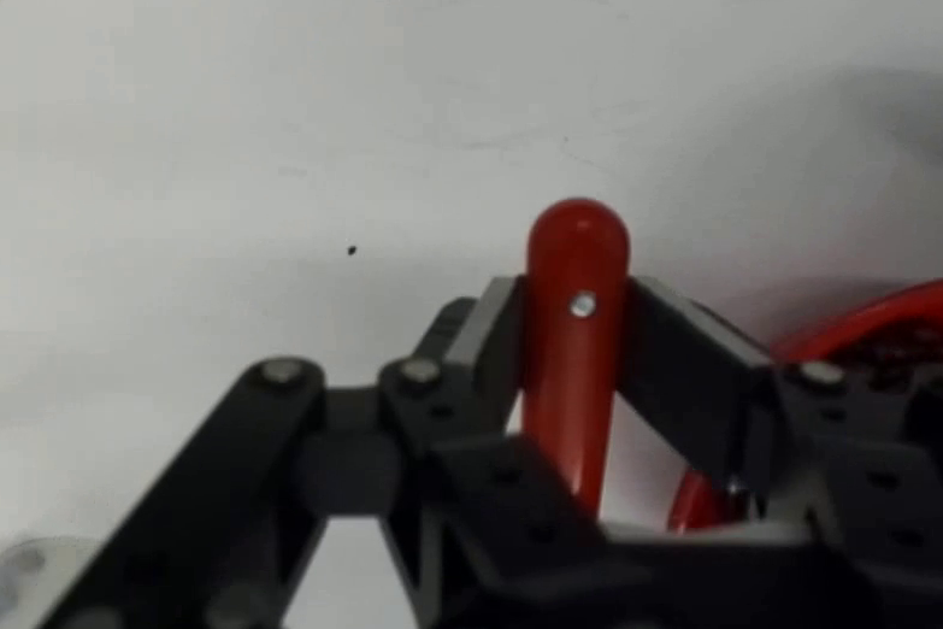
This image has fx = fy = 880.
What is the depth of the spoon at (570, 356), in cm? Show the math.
Actual size ≈ 1.7 cm
Endpoints: (527, 355), (619, 359)
Size in the image = √((619 − 527)² + (359 − 355)²) = 92 px
Depth = focal length × actual size / size in the image = 880 × 1.7 / 92 = 16.3 cm
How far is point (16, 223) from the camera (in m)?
0.27
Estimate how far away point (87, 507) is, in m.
0.30
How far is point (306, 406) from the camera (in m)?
0.12
